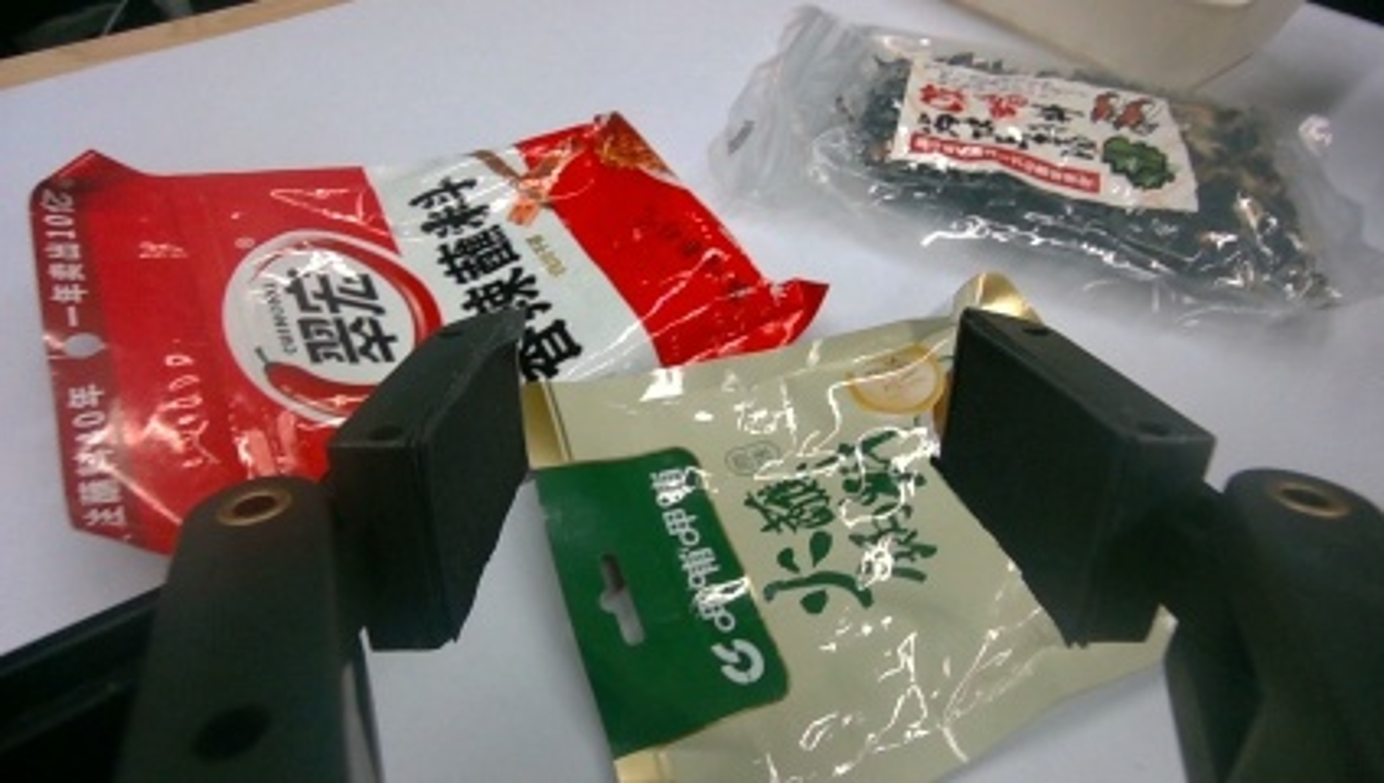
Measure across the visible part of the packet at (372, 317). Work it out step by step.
True size ≈ 20.5 cm
Opposite edges: (48, 361), (754, 267)
Apparent size = √((754 − 48)² + (361 − 267)²) = 712 px
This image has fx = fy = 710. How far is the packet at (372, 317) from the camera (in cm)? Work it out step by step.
Distance = focal length × true size / apparent size = 710 × 20.5 / 712 = 20.4 cm
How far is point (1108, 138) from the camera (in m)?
0.305
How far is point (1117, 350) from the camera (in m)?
0.261
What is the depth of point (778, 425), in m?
0.225
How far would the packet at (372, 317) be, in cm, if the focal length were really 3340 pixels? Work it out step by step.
Distance = focal length × true size / apparent size = 3340 × 20.5 / 712 = 96.2 cm
